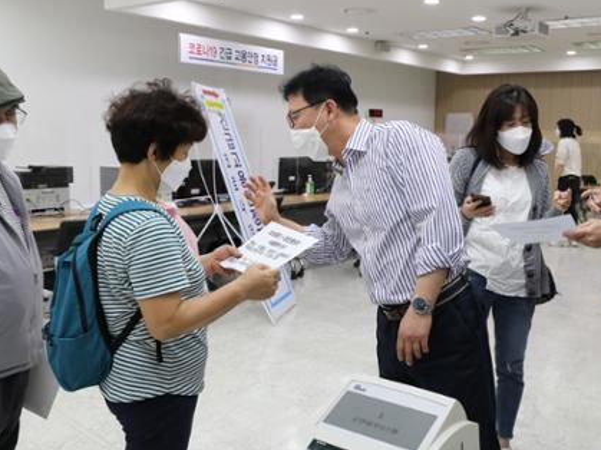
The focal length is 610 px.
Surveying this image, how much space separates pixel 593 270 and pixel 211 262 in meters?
6.05

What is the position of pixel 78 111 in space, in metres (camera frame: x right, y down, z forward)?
(-2.59, -1.33, 7.08)

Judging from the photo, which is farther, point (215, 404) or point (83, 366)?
point (215, 404)

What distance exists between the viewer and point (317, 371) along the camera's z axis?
364 centimetres

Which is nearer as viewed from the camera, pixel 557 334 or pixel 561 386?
pixel 561 386

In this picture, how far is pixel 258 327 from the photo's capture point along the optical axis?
14.8 ft

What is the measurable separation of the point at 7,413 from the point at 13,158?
5459 millimetres

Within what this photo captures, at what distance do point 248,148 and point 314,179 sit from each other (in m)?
2.14

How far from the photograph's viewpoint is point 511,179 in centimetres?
234

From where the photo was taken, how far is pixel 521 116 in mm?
2252

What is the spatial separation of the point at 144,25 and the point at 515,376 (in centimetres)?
679

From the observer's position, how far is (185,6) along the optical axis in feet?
24.0

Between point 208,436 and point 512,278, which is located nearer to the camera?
point 512,278

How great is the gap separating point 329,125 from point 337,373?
2.17 meters

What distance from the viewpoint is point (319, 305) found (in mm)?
5166

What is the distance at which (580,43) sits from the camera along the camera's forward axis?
34.0 feet

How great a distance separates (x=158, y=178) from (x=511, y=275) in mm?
1436

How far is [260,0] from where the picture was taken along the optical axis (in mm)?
7360

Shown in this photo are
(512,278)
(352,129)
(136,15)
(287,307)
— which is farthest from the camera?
(136,15)

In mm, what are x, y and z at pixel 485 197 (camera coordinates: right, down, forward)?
(645, -97, 2129)

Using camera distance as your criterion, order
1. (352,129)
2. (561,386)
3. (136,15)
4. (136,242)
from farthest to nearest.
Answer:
(136,15)
(561,386)
(352,129)
(136,242)

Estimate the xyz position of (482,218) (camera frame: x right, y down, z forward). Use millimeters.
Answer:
(695, -24, 2330)

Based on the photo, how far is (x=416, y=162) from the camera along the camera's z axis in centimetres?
166
